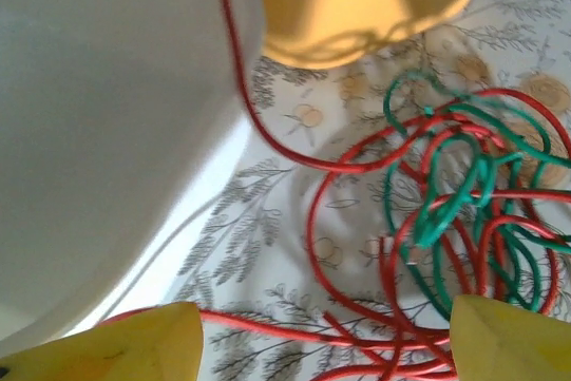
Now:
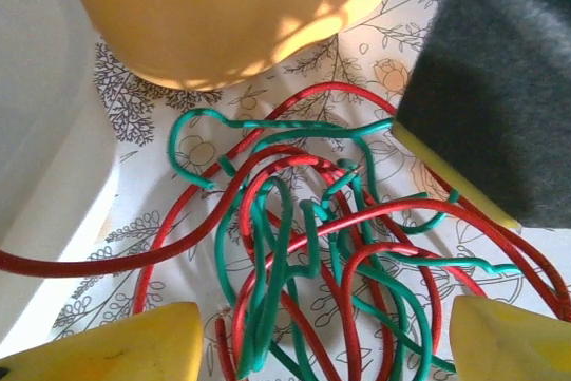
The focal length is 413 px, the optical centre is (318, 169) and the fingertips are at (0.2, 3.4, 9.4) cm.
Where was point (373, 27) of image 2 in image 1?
[455, 28]
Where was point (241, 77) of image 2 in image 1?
[346, 60]
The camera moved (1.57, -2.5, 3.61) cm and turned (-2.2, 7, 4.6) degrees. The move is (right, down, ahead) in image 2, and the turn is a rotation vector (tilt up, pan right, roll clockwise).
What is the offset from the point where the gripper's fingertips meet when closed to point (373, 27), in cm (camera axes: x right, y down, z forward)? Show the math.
Match in image 1: (455, 28)
Lens distortion: small
With the camera's turn undone = (455, 28) rotated by (2.2, -7, -4.6) degrees = (390, 6)
Shift in y = 6 - 27 = -21 px
Pixels from centre = 6 - 169 = -163 px
Depth = (focal length × move down - pixels from centre × move ahead) / shift = (413 × (-2.5) - (-163) × 3.61) / (-21) = (-1032.5 - (-588.43)) / (-21) = -444.07 / (-21) = 21.1 cm
Right of the camera = (x - centre x) × depth / focal length = (373 - 318) × 21.1 / 413 = 2.8 cm
Down from the camera = (y - centre y) × depth / focal length = (27 - 169) × 21.1 / 413 = -7.3 cm
From the fingertips = (right, down, depth) - fingertips = (2.8, -7.3, 21.1) - (0.2, 3.4, 9.4) = (2.6, -10.7, 11.7) cm
If I closed now, would that point be between the fingertips? no
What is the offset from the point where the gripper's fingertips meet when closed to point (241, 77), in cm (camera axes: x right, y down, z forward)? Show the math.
Match in image 1: (346, 60)
Lens distortion: small
With the camera's turn undone = (346, 60) rotated by (2.2, -7, -4.6) degrees = (286, 43)
Shift in x = 286 - 241 = 45 px
Pixels from centre = 286 - 318 = -32 px
Depth = (focal length × move right - pixels from centre × move ahead) / shift = (413 × 1.57 - (-32) × 3.61) / 45 = (648.41 - (-115.52)) / 45 = 763.93 / 45 = 17.0 cm
Right of the camera = (x - centre x) × depth / focal length = (241 - 318) × 17.0 / 413 = -3.2 cm
Down from the camera = (y - centre y) × depth / focal length = (77 - 169) × 17.0 / 413 = -3.8 cm
From the fingertips = (right, down, depth) - fingertips = (-3.2, -3.8, 17.0) - (0.2, 3.4, 9.4) = (-3.4, -7.2, 7.6) cm
If I closed now, would that point be between the fingertips? no
